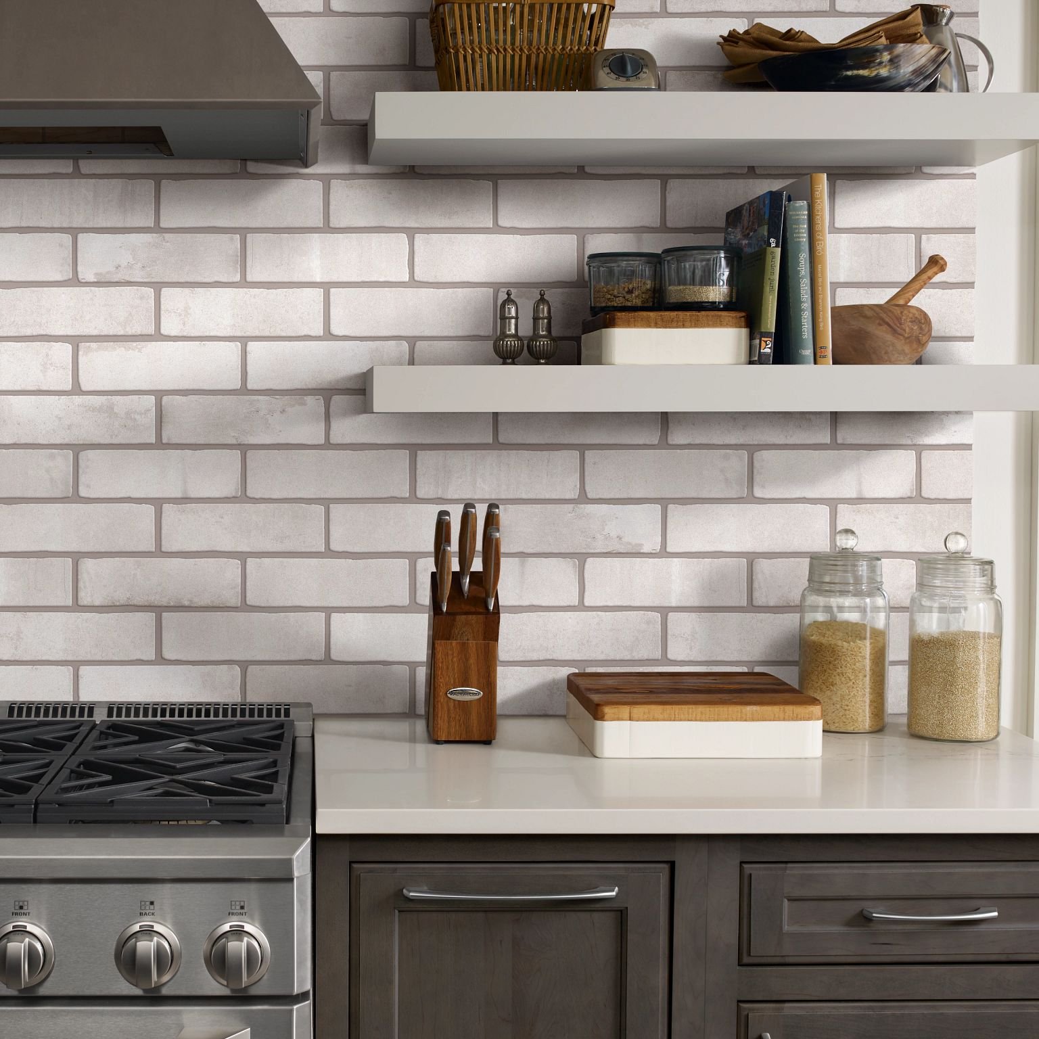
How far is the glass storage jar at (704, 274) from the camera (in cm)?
184.3
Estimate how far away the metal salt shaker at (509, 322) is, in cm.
194.5
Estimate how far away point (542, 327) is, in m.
1.96
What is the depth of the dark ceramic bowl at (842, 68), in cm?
180.2
